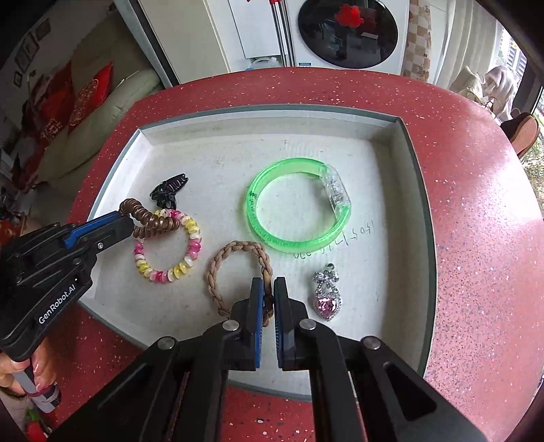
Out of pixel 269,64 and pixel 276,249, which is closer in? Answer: Pixel 276,249, I think.
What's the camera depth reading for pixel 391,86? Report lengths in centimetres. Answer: 21.1 cm, roughly.
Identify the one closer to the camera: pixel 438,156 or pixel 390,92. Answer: The closer one is pixel 438,156.
